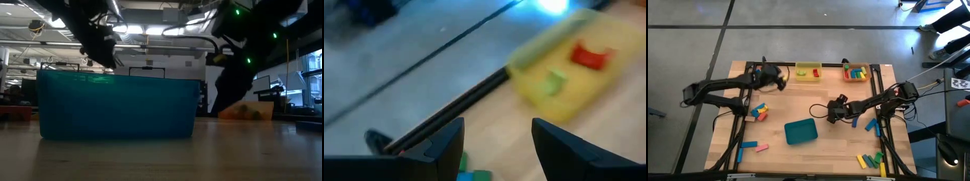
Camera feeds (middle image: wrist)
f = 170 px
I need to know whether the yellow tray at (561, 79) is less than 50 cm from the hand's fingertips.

Yes

